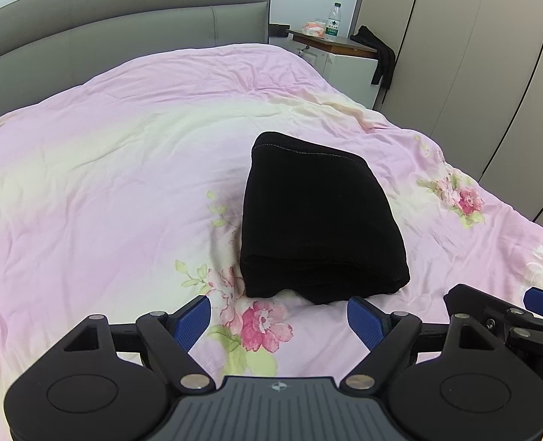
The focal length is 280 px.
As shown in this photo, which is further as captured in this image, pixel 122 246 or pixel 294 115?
pixel 294 115

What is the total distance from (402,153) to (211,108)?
43.3cm

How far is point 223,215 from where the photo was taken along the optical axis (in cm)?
35.5

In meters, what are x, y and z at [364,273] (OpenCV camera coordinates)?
(0.100, 0.056, 0.287)

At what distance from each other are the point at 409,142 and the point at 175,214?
54.6 cm

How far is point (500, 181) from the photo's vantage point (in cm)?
125.0

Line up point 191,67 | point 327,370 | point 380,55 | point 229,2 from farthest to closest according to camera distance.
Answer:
point 380,55
point 229,2
point 191,67
point 327,370

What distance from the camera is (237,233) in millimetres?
337

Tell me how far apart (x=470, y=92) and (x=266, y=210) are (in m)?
1.73

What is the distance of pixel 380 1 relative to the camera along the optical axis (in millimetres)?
1453

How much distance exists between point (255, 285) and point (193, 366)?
0.20m

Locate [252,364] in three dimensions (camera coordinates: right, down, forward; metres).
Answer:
(-0.018, 0.131, 0.234)

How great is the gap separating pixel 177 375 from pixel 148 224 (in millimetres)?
295

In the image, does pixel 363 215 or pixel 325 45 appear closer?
pixel 363 215

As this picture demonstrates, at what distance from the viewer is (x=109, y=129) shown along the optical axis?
1.600ft

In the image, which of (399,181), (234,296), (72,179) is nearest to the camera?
(234,296)

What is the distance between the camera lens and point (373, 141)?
23.22 inches

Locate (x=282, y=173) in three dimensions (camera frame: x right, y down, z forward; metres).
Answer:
(0.014, -0.059, 0.348)

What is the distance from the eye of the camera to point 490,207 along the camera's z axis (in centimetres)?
46.3

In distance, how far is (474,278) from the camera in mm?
342

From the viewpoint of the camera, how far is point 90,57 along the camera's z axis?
2.612 feet

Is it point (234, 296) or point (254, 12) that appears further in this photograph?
point (254, 12)

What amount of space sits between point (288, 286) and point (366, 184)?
0.19 metres
